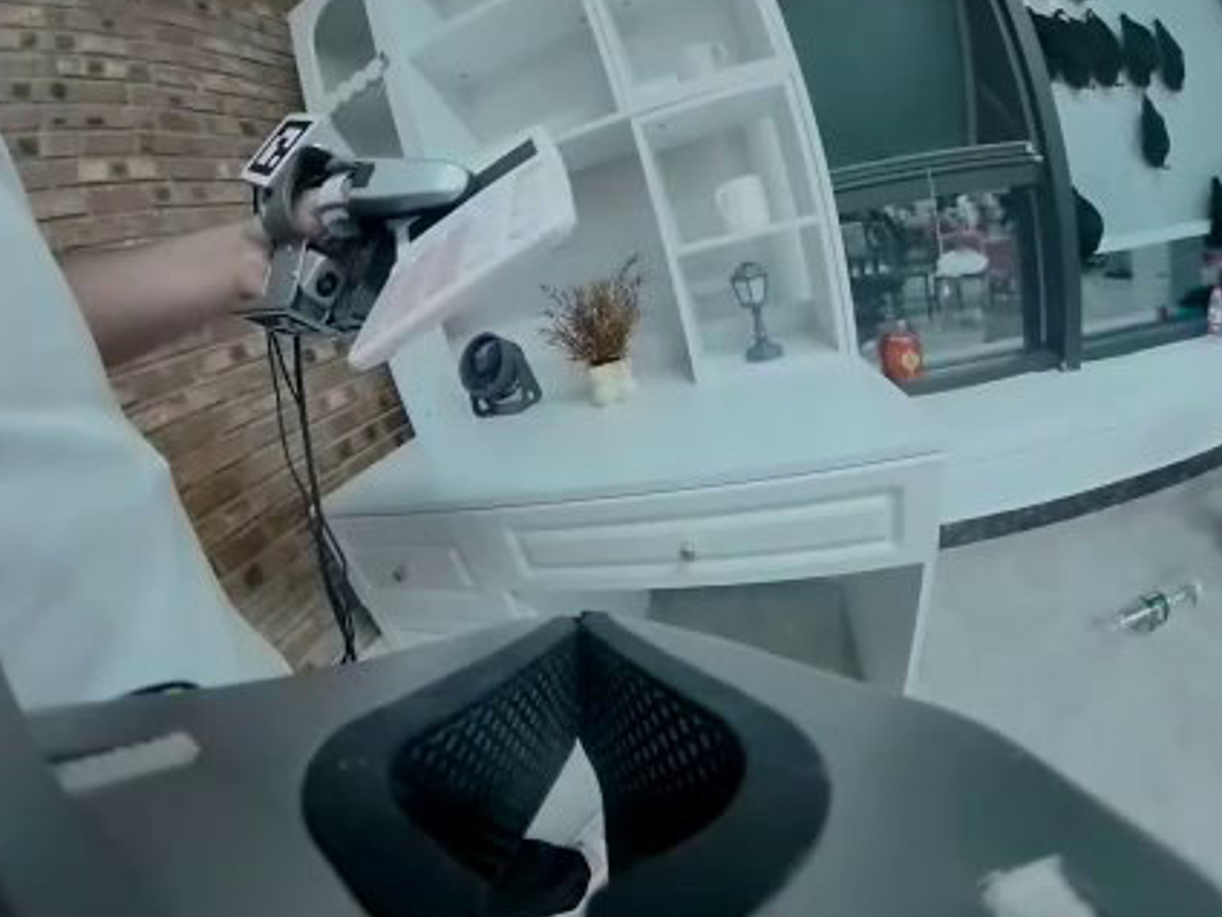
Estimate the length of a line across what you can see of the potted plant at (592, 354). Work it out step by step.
Physical size ≈ 23.0 cm
Edge pixels: (592, 281), (592, 399)
Apparent size = 399 - 281 = 118 px
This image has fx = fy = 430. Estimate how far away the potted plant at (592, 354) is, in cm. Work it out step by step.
Distance = focal length * physical size / apparent size = 430 * 23.0 / 118 = 83.8 cm
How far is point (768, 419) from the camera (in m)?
0.573
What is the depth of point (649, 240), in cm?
99.5
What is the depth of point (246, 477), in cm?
74.2
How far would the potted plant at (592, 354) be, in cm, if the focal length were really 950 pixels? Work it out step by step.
Distance = focal length * physical size / apparent size = 950 * 23.0 / 118 = 185.2 cm
